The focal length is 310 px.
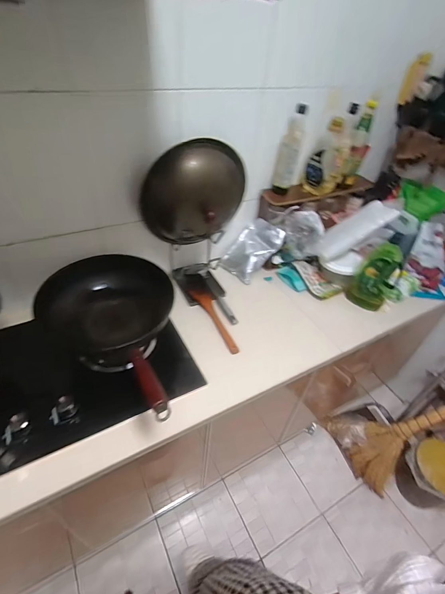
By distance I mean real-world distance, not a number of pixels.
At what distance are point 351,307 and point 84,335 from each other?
0.870 meters

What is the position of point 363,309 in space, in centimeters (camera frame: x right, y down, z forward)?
(49.4, 4.6, 109.3)

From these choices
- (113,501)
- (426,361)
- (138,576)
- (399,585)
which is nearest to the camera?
(399,585)

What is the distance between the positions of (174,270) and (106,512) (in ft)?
3.295

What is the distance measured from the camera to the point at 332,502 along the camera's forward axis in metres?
1.367

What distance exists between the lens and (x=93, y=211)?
0.900 meters

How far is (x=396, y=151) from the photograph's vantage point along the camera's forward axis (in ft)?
4.121

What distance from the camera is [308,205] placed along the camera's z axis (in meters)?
1.273

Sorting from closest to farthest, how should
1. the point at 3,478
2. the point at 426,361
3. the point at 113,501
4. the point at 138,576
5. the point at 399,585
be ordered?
the point at 399,585
the point at 3,478
the point at 138,576
the point at 113,501
the point at 426,361

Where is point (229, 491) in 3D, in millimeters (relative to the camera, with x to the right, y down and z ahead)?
(30, 839, 1343)

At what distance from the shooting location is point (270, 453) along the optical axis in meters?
1.465

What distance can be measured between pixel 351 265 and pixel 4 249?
113.0 cm

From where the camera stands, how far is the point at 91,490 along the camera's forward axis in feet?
4.136

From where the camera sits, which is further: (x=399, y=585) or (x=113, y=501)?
(x=113, y=501)

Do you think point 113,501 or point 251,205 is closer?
point 251,205

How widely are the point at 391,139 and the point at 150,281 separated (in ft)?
3.724

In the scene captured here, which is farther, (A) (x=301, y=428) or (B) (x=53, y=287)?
(A) (x=301, y=428)

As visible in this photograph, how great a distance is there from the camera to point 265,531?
126.3 centimetres

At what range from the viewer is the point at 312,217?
1.106 m

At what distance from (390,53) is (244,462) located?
5.791 ft

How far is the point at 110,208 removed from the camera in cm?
91.5

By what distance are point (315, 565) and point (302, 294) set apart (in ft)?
3.421

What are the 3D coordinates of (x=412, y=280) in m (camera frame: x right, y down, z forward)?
(0.698, -0.062, 1.144)
